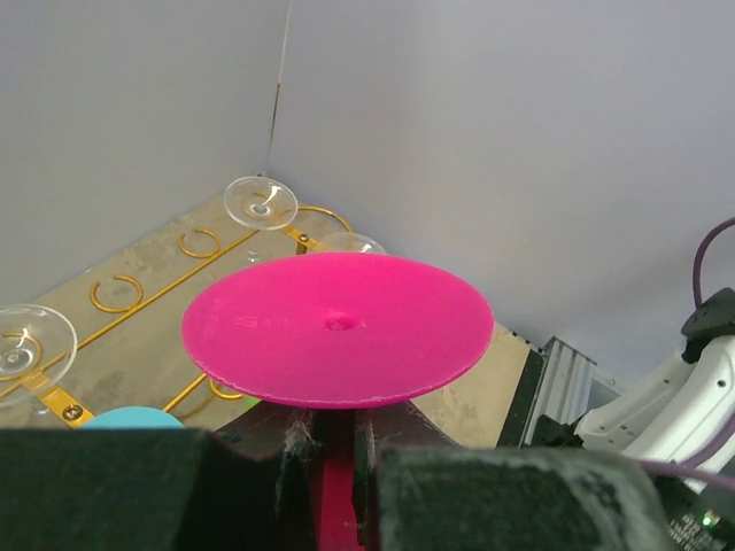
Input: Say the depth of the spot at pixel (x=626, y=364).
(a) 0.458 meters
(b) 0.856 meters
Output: b
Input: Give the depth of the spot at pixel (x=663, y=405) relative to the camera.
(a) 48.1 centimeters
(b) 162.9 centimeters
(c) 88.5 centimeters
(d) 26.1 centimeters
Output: a
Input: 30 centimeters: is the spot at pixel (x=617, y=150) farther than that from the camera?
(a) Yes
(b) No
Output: a
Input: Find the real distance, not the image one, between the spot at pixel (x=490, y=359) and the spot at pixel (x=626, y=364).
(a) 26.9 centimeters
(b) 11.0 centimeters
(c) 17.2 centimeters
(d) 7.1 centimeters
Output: a
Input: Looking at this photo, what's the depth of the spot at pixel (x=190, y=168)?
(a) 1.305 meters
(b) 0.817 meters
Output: b
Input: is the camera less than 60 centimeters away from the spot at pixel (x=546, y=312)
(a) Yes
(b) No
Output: b
